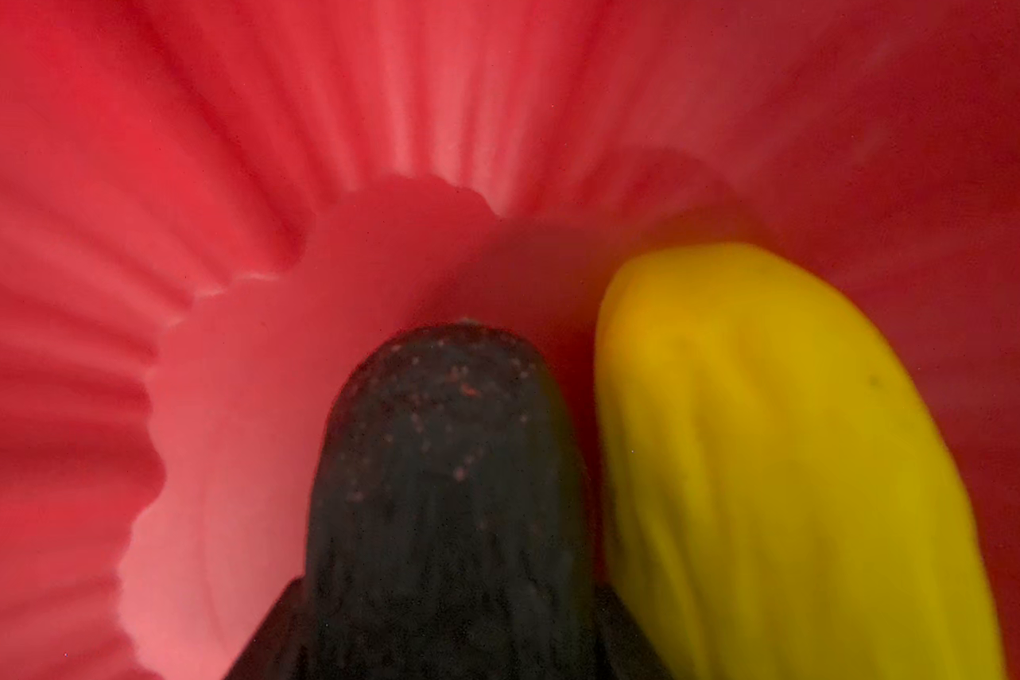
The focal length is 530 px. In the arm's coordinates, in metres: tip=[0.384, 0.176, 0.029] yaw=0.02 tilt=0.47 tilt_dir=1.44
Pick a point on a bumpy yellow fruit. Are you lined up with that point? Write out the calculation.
Bumpy yellow fruit: pixel (797, 573)
Where the gripper would land: (452, 602)
Gap right in the image ≈ 0.038 m
Gap up in the image ≈ 0.019 m
Image right, in the arm's axes = (cos(yaw), sin(yaw)) = (cos(0.02), sin(0.02)) = (1.000, 0.020)
Image up, in the arm's axes = (-sin(yaw), cos(yaw)) = (-0.020, 1.000)
Move = gap right * image right + gap up * image up = 0.038 * (1.000, 0.020) + 0.019 * (-0.020, 1.000) = (0.038, 0.020) m
Target = tip + move = (0.384, 0.176) + (0.038, 0.020) = (0.422, 0.196) m
Distance to move = sqrt(0.038^2 + 0.020^2) = 0.043 m
Lined up (within 0.02 m)? 0.043 >= 0.02, so no
